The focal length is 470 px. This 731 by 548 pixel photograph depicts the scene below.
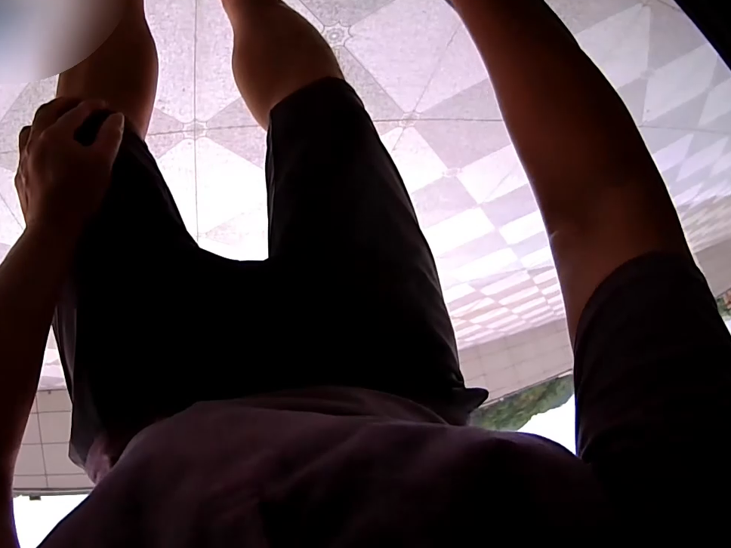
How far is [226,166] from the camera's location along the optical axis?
49.14 inches

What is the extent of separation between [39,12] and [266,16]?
572 millimetres

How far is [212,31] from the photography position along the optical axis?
2.626ft

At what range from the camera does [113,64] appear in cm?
44.2

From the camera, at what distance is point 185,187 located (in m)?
1.29

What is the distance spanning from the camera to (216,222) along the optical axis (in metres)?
1.54

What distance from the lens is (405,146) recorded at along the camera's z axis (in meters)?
1.44

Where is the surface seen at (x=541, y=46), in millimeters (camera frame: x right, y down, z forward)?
(133, -161, 293)

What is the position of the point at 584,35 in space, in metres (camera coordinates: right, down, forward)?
(0.678, -0.683, 1.144)

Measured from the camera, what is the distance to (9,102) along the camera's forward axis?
29.48 inches

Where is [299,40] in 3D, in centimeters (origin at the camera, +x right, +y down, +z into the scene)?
(-7.8, -29.1, 52.5)

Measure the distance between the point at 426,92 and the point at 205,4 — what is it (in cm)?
62.6

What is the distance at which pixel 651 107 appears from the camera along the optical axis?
5.308ft

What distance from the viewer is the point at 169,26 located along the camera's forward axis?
0.76 metres
